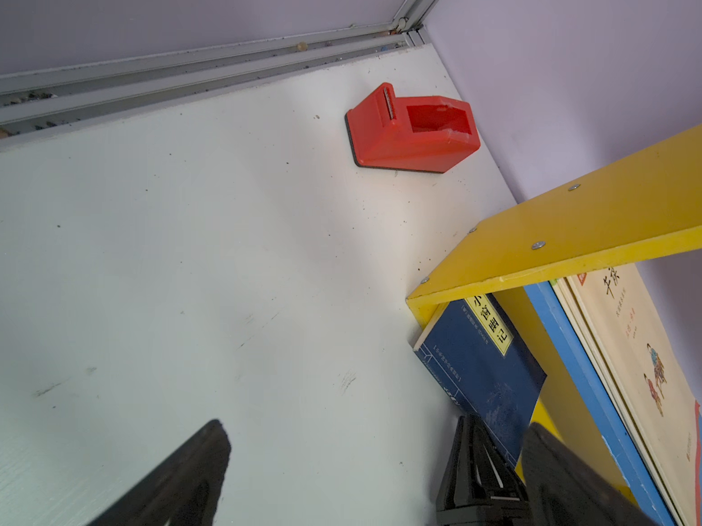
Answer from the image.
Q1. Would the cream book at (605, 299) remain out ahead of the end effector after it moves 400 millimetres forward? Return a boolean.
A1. False

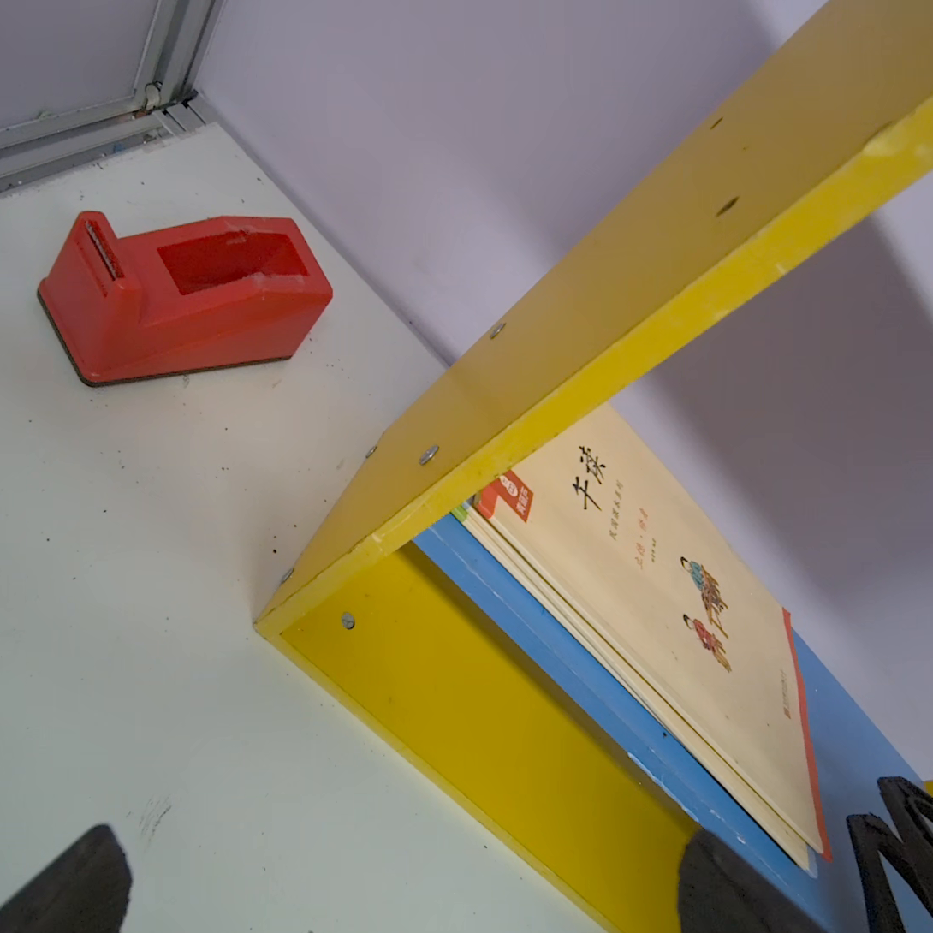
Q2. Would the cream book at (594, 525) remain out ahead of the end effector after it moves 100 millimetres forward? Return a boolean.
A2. True

